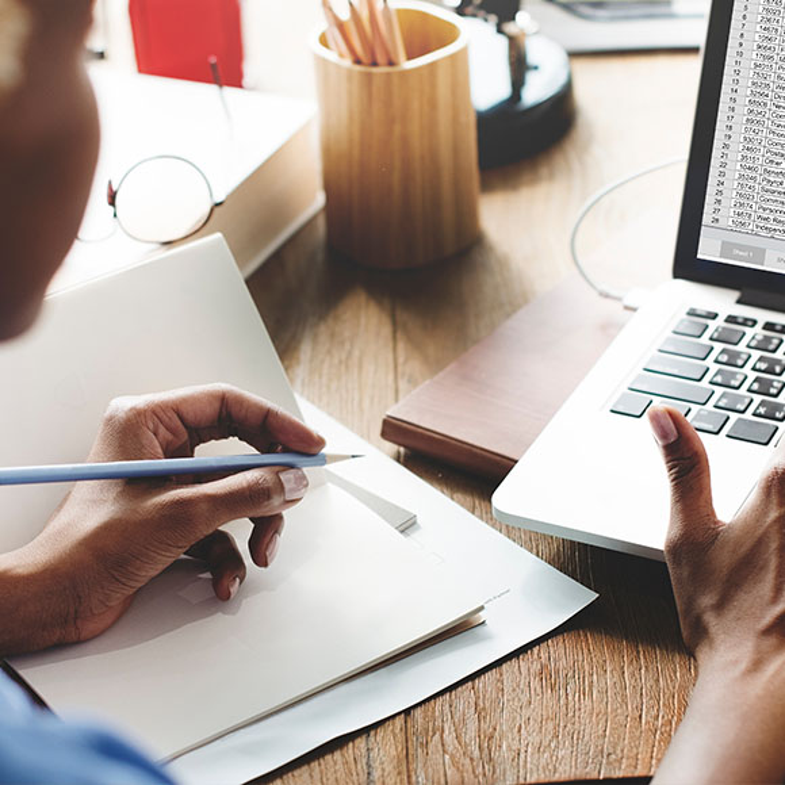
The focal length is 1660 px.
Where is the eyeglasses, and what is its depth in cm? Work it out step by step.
Position in the image: (154, 202)
Endpoints: (79, 230), (209, 186)
Span in pixels = sqrt((209 - 79)^2 + (230 - 186)^2) = 137 px
Physical span ≈ 8.2 cm
Distance = focal length * physical span / span in pixels = 1660 * 8.2 / 137 = 99.4 cm
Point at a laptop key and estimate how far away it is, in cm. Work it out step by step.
Position in the image: (670, 389)
Endpoints: (631, 382), (711, 395)
Span in pixels = sqrt((711 - 631)^2 + (395 - 382)^2) = 81 px
Physical span ≈ 4.2 cm
Distance = focal length * physical span / span in pixels = 1660 * 4.2 / 81 = 86.1 cm
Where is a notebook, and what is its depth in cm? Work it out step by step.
Position in the image: (179, 613)
Endpoints: (81, 288), (301, 699)
Span in pixels = sqrt((301 - 81)^2 + (699 - 288)^2) = 466 px
Physical span ≈ 22.5 cm
Distance = focal length * physical span / span in pixels = 1660 * 22.5 / 466 = 80.2 cm
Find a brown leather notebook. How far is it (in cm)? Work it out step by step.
Position in the image: (506, 382)
Endpoints: (414, 450), (612, 301)
Span in pixels = sqrt((612 - 414)^2 + (450 - 301)^2) = 248 px
Physical span ≈ 13.8 cm
Distance = focal length * physical span / span in pixels = 1660 * 13.8 / 248 = 92.4 cm
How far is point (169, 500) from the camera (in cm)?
77.0
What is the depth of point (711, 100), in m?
0.872
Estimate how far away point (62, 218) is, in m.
0.645
